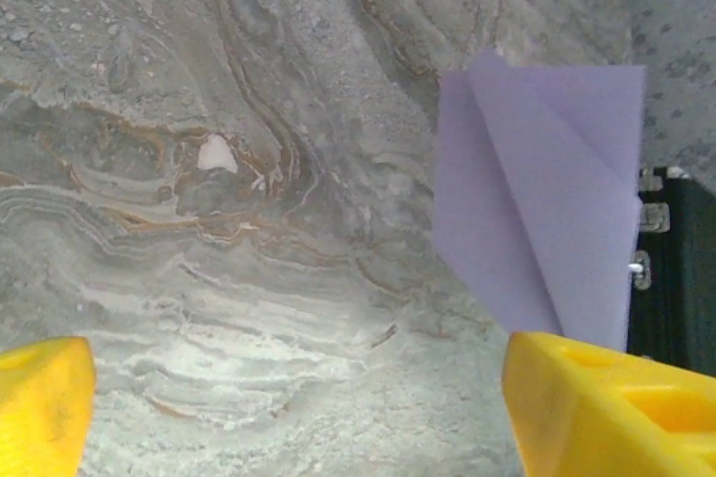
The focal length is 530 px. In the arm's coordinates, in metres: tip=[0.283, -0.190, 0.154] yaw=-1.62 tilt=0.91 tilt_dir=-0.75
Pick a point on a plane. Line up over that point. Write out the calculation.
Plane: pixel (540, 205)
Spot straight below the gripper: (56, 315)
Gap right in the picture ≈ 0.188 m
Gap up in the picture ≈ 0.048 m
Picture right, in the arm's axes = (cos(yaw), sin(yaw)) = (cos(-1.62), sin(-1.62)) = (-0.049, -0.999)
Picture up, in the arm's axes = (-sin(yaw), cos(yaw)) = (0.999, -0.049)
Move = gap right × picture right + gap up × picture up = 0.188 × (-0.049, -0.999) + 0.048 × (0.999, -0.049) = (0.039, -0.190) m
New position = tip + move = (0.283, -0.190) + (0.039, -0.190) = (0.322, -0.380) m
Length of the move = √(0.039² + (-0.190)²) = 0.194 m
Already lined up (within 0.02 m)? 0.194 ≥ 0.02, so no
